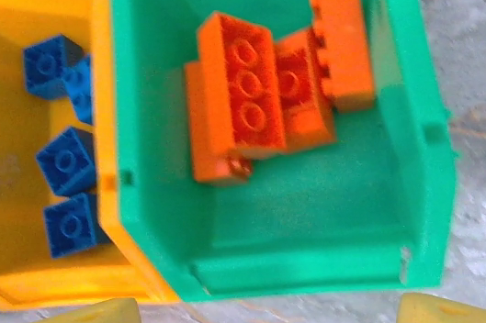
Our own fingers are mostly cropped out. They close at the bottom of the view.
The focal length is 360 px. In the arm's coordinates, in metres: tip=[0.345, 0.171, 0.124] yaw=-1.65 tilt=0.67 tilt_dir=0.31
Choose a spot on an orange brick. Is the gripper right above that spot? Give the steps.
Orange brick: at (236, 48)
Spot straight below the gripper: (313, 282)
Offset right in the picture ≈ -0.029 m
Offset up in the picture ≈ 0.109 m
Picture right, in the arm's axes = (cos(yaw), sin(yaw)) = (cos(-1.65), sin(-1.65)) = (-0.079, -0.997)
Picture up, in the arm's axes = (-sin(yaw), cos(yaw)) = (0.997, -0.079)
Move = offset right × picture right + offset up × picture up = -0.029 × (-0.079, -0.997) + 0.109 × (0.997, -0.079) = (0.111, 0.020) m
Goal = tip + move = (0.345, 0.171) + (0.111, 0.020) = (0.456, 0.191) m
Length of the move = √(0.111² + 0.020²) = 0.113 m
Lined up (within 0.02 m)? 0.113 ≥ 0.02, so no
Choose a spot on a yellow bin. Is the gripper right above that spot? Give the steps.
Yellow bin: at (28, 0)
Spot straight below the gripper: (313, 282)
Offset right in the picture ≈ -0.144 m
Offset up in the picture ≈ 0.150 m
Picture right, in the arm's axes = (cos(yaw), sin(yaw)) = (cos(-1.65), sin(-1.65)) = (-0.079, -0.997)
Picture up, in the arm's axes = (-sin(yaw), cos(yaw)) = (0.997, -0.079)
Move = offset right × picture right + offset up × picture up = -0.144 × (-0.079, -0.997) + 0.150 × (0.997, -0.079) = (0.161, 0.132) m
Goal = tip + move = (0.345, 0.171) + (0.161, 0.132) = (0.506, 0.303) m
Length of the move = √(0.161² + 0.132²) = 0.208 m
Lined up (within 0.02 m)? 0.208 ≥ 0.02, so no
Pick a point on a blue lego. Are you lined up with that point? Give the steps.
Blue lego: at (46, 58)
Spot straight below the gripper: (313, 282)
Offset right in the picture ≈ -0.167 m
Offset up in the picture ≈ 0.137 m
Picture right, in the arm's axes = (cos(yaw), sin(yaw)) = (cos(-1.65), sin(-1.65)) = (-0.079, -0.997)
Picture up, in the arm's axes = (-sin(yaw), cos(yaw)) = (0.997, -0.079)
Move = offset right × picture right + offset up × picture up = -0.167 × (-0.079, -0.997) + 0.137 × (0.997, -0.079) = (0.150, 0.156) m
Goal = tip + move = (0.345, 0.171) + (0.150, 0.156) = (0.495, 0.327) m
Length of the move = √(0.150² + 0.156²) = 0.216 m
Lined up (within 0.02 m)? 0.216 ≥ 0.02, so no
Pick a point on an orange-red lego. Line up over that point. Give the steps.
Orange-red lego: at (310, 126)
Spot straight below the gripper: (313, 282)
Offset right in the picture ≈ 0.001 m
Offset up in the picture ≈ 0.072 m
Picture right, in the arm's axes = (cos(yaw), sin(yaw)) = (cos(-1.65), sin(-1.65)) = (-0.079, -0.997)
Picture up, in the arm's axes = (-sin(yaw), cos(yaw)) = (0.997, -0.079)
Move = offset right × picture right + offset up × picture up = 0.001 × (-0.079, -0.997) + 0.072 × (0.997, -0.079) = (0.072, -0.007) m
Goal = tip + move = (0.345, 0.171) + (0.072, -0.007) = (0.417, 0.164) m
Length of the move = √(0.072² + (-0.007)²) = 0.072 m
Already lined up (within 0.02 m)? 0.072 ≥ 0.02, so no
